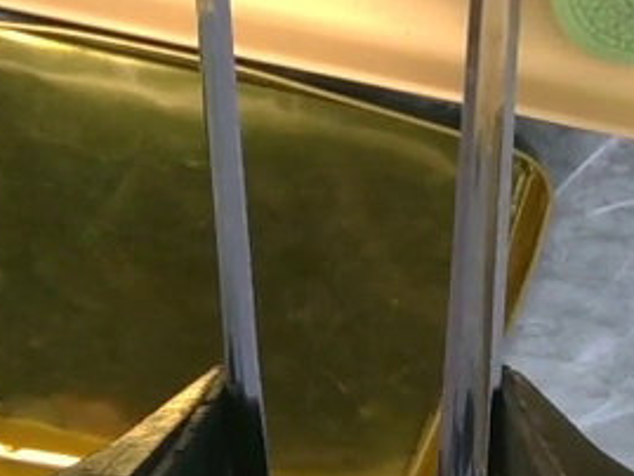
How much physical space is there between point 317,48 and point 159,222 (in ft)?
0.24

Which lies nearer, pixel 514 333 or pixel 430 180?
pixel 430 180

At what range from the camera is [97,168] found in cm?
26.1

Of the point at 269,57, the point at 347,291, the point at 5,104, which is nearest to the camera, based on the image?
the point at 269,57

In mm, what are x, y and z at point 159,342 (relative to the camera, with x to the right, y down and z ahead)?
(-50, 33, 298)

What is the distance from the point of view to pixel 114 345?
0.30 metres

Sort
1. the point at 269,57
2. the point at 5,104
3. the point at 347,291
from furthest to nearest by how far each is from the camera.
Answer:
the point at 347,291 → the point at 5,104 → the point at 269,57

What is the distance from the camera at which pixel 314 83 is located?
0.24 meters

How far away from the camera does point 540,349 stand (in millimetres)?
291

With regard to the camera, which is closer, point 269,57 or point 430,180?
point 269,57

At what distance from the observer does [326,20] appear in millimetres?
228

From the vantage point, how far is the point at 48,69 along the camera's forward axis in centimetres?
24.4

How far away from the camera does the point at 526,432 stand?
0.11 m

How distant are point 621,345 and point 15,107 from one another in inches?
7.56

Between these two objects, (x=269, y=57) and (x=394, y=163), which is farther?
(x=394, y=163)

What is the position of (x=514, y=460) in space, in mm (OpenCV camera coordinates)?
(25, 28, 112)

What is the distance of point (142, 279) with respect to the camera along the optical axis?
283mm

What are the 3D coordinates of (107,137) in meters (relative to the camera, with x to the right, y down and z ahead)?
(-0.056, -0.027, 0.255)

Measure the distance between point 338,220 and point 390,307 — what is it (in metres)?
0.04

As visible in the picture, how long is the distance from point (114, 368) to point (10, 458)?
6.0cm

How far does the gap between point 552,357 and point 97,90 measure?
159 mm

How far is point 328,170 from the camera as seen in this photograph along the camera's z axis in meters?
0.26

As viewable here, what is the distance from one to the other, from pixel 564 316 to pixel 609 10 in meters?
0.10
